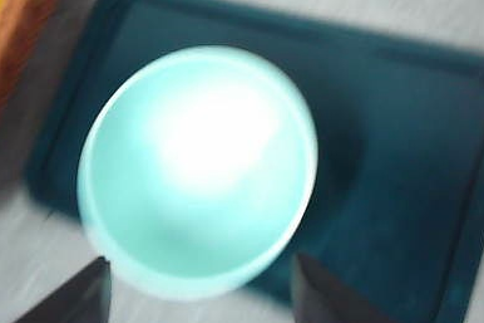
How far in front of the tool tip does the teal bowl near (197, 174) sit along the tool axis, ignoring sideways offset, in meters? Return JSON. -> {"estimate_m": 0.203}
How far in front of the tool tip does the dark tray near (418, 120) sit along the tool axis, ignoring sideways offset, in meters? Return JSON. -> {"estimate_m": 0.189}
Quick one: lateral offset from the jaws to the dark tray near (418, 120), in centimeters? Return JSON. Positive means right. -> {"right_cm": 12.0}
